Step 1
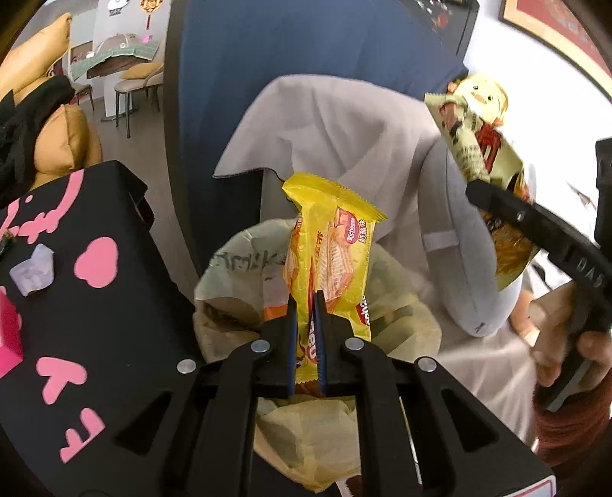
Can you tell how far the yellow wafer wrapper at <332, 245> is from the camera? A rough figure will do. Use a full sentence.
From the look of it, the yellow wafer wrapper at <332, 245> is 13 cm from the camera.
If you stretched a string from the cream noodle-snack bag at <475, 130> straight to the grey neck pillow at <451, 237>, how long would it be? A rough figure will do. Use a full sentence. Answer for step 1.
The segment joining the cream noodle-snack bag at <475, 130> and the grey neck pillow at <451, 237> has a length of 12 cm.
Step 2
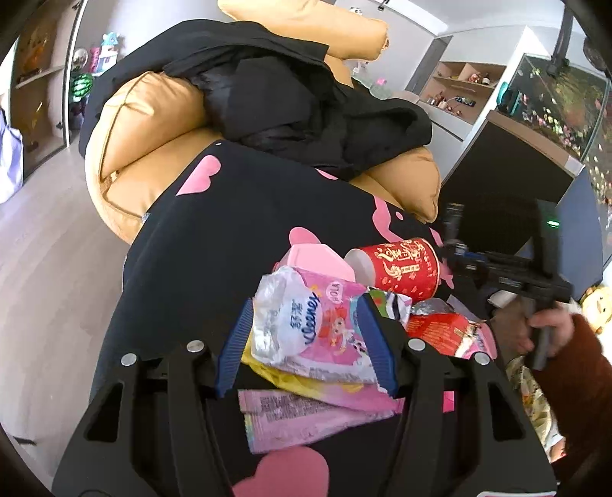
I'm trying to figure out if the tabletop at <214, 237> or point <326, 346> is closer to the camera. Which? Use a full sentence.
For the tabletop at <214, 237> versus point <326, 346>, closer to the camera is point <326, 346>.
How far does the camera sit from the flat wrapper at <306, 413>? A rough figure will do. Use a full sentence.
Looking through the camera, the flat wrapper at <306, 413> is about 11 cm away.
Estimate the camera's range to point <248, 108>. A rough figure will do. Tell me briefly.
The camera is separated from point <248, 108> by 34 cm.
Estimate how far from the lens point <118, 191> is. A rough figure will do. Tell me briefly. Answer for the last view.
The distance from the camera to point <118, 191> is 26 cm.
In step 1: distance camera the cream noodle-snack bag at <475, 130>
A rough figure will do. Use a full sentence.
Along the camera's viewing axis, the cream noodle-snack bag at <475, 130> is 13 cm out.
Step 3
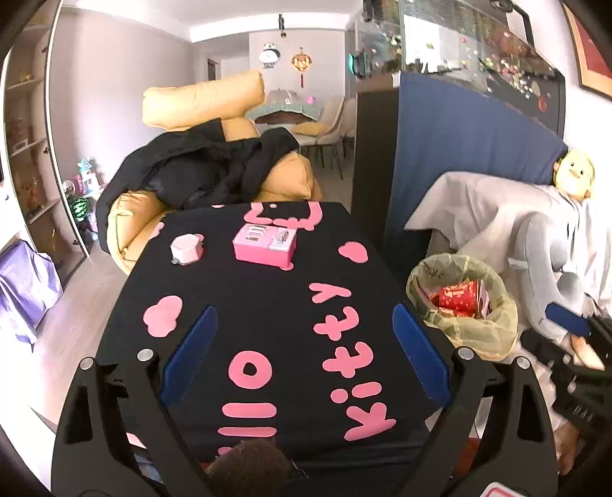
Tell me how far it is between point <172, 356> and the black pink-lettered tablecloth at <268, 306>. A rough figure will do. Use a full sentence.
The real-world distance between point <172, 356> and the black pink-lettered tablecloth at <268, 306> is approximately 30 cm.
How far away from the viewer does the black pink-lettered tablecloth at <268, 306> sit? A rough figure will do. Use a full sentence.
Relative to the camera, the black pink-lettered tablecloth at <268, 306> sits at a depth of 37 cm.
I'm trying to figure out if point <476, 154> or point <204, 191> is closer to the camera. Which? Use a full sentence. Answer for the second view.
From the camera's viewpoint, the closer of point <476, 154> and point <204, 191> is point <204, 191>.
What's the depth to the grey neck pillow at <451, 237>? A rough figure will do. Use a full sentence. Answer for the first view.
Along the camera's viewing axis, the grey neck pillow at <451, 237> is 21 cm out.
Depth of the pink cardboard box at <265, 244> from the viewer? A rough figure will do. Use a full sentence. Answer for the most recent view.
The camera sees the pink cardboard box at <265, 244> at a depth of 43 cm.
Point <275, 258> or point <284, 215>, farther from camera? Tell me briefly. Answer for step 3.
For point <275, 258> versus point <284, 215>, the deeper object is point <284, 215>.
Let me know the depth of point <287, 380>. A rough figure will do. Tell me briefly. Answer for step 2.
The camera is separated from point <287, 380> by 13 cm.
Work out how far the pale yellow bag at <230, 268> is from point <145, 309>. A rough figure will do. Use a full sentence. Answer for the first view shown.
The 3D distance between the pale yellow bag at <230, 268> and point <145, 309> comes to 10 cm.
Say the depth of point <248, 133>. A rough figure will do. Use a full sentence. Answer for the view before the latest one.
From the look of it, point <248, 133> is 38 cm from the camera.
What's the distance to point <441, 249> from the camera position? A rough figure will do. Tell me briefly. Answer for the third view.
The z-distance from the camera to point <441, 249> is 62 cm.
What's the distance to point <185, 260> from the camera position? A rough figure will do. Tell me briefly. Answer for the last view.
Point <185, 260> is at a depth of 43 cm.
